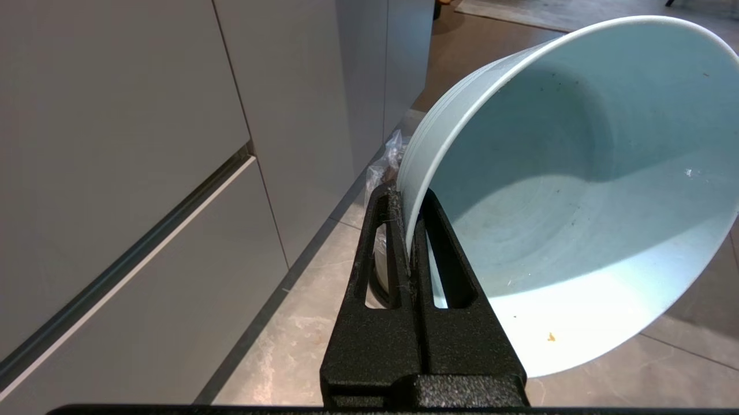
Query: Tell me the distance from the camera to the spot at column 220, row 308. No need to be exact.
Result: 607 millimeters
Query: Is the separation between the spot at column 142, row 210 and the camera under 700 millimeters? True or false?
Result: true
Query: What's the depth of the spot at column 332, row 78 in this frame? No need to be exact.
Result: 700 millimeters
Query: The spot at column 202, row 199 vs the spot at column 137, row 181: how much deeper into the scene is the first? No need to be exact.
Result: 103 millimeters
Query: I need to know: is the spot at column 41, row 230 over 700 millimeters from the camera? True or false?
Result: false
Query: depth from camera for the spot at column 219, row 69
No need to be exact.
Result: 445 millimeters
